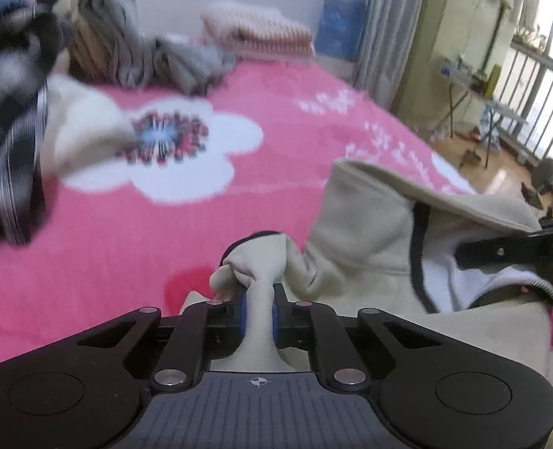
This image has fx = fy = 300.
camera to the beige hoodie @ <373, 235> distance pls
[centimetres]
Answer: 19.5cm.
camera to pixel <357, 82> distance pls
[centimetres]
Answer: 160.8cm.
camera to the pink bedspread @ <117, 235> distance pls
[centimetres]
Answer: 22.2cm.
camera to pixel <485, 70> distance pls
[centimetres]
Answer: 166.8cm.
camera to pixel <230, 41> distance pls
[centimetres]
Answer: 57.2cm.
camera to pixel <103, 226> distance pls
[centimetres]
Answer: 22.4cm.
